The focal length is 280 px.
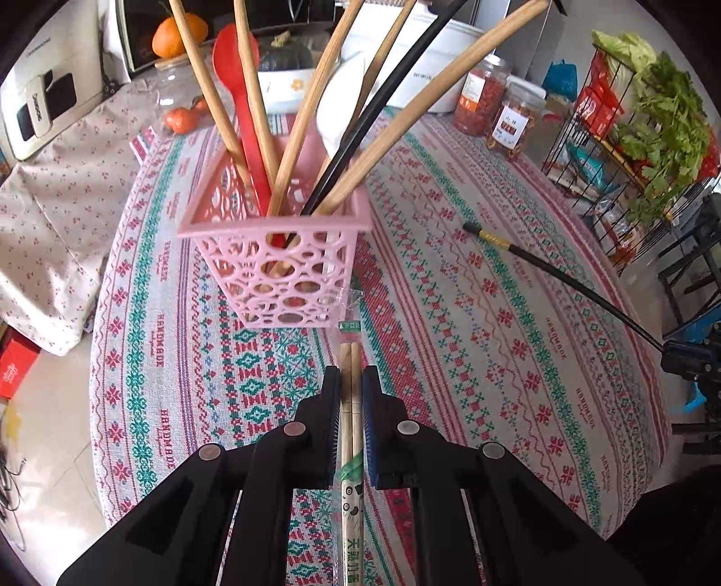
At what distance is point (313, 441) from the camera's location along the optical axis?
0.076m

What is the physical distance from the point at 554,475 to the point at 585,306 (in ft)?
0.561

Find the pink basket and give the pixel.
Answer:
[280, 271]

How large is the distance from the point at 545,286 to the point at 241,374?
10.46 inches

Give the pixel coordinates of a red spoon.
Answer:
[239,90]

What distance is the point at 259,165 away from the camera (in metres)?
0.119

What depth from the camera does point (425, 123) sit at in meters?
0.335

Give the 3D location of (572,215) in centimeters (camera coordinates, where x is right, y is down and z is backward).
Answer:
(30.2, -12.2, -27.6)

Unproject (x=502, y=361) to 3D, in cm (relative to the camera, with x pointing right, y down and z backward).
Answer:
(10.9, 4.2, -17.7)

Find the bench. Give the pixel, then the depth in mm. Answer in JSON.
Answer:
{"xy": [518, 343], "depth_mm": 185}

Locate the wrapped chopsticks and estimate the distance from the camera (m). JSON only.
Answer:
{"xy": [350, 433], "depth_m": 0.103}

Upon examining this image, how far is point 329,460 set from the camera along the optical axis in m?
0.070

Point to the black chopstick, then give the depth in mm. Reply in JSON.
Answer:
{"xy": [563, 280], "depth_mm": 223}

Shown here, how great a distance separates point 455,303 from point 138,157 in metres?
0.431

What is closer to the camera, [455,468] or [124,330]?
[455,468]

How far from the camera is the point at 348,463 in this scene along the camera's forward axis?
9.4 cm

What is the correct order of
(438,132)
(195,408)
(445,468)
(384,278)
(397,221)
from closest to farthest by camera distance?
(445,468), (195,408), (384,278), (397,221), (438,132)

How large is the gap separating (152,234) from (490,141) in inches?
17.67

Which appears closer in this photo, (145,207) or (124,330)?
(124,330)

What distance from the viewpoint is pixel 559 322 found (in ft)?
0.652

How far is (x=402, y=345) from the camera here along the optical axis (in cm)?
17.8

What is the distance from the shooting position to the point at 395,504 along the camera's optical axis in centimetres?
12.9
